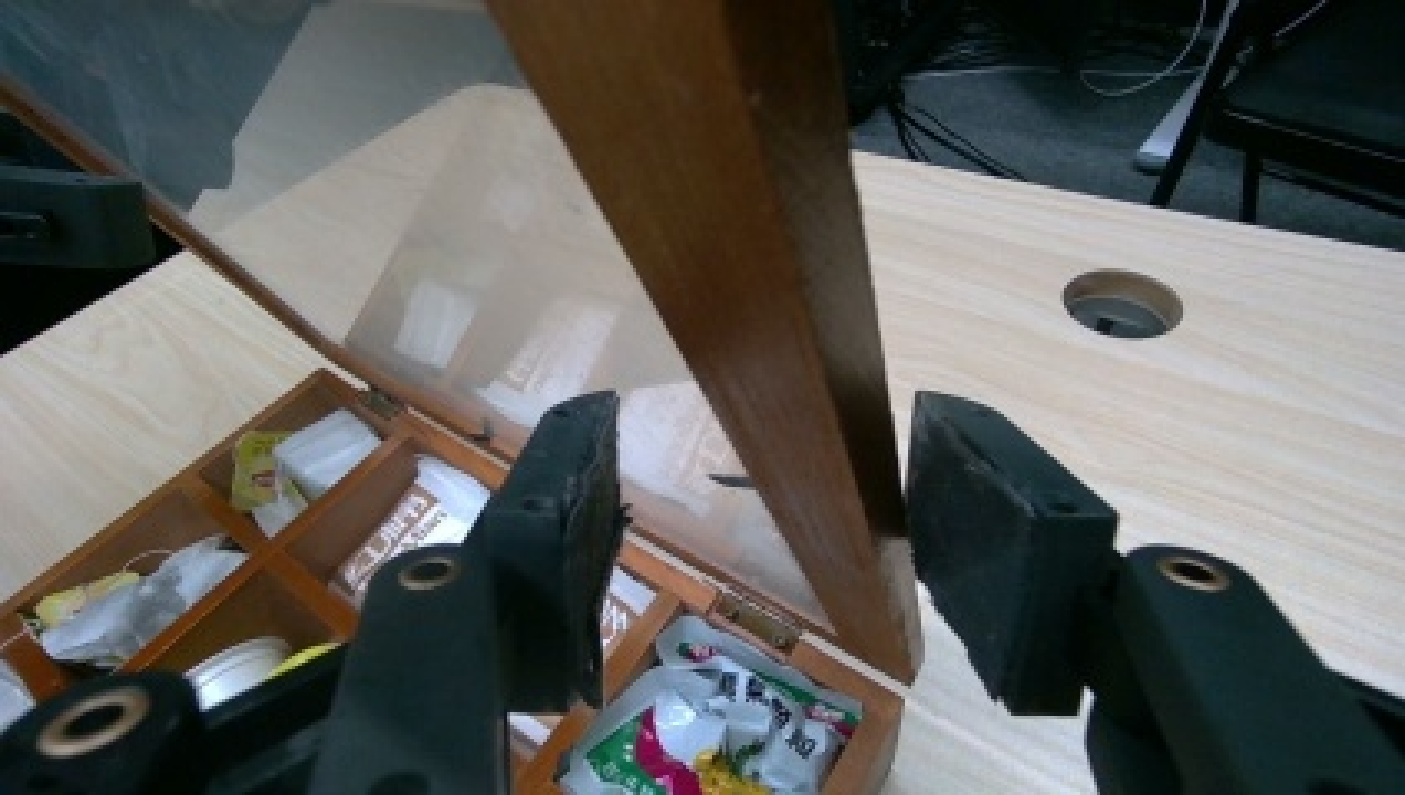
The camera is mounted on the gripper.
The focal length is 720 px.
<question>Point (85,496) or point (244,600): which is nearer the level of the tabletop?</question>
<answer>It's point (85,496).</answer>
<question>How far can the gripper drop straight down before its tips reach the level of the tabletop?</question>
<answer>The tips are 15 cm up.</answer>
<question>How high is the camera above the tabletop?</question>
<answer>The camera is at 24 cm.</answer>
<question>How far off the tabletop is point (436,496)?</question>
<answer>Its height is 4 cm.</answer>
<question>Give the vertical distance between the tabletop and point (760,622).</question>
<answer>Its height is 6 cm.</answer>
